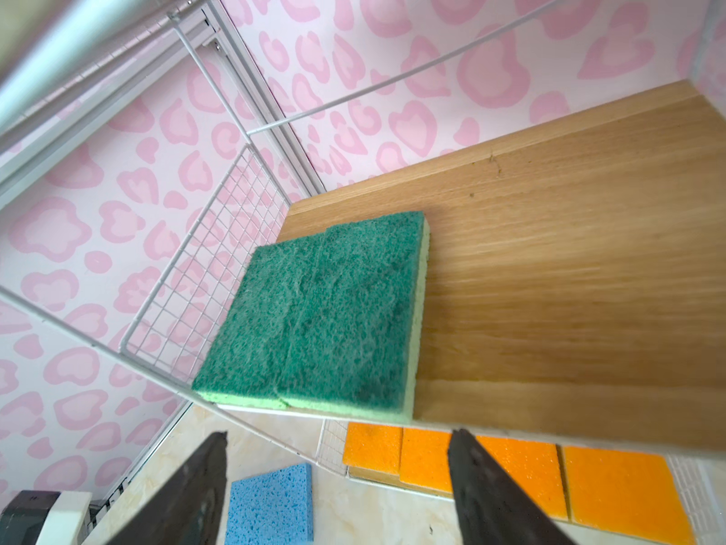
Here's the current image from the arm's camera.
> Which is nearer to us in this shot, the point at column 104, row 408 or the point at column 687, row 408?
The point at column 687, row 408
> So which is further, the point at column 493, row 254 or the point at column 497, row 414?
The point at column 493, row 254
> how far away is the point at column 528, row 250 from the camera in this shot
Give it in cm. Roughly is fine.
About 17 cm
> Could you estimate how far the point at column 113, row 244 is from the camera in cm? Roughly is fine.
About 46 cm
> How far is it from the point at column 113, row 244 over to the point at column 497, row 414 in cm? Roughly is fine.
About 57 cm
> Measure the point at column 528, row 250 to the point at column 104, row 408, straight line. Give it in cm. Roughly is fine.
About 70 cm
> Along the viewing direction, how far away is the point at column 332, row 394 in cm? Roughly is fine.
About 14 cm
